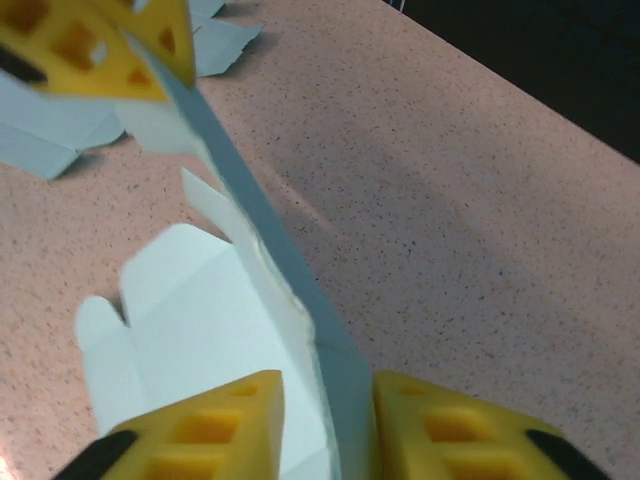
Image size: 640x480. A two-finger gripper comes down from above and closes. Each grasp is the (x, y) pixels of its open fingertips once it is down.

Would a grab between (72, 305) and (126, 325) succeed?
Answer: Yes

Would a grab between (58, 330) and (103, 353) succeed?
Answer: No

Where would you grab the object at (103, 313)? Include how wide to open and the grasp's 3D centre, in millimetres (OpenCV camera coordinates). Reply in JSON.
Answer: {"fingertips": [[84, 344], [98, 288]], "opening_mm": 44, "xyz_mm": [-173, 54, 293]}

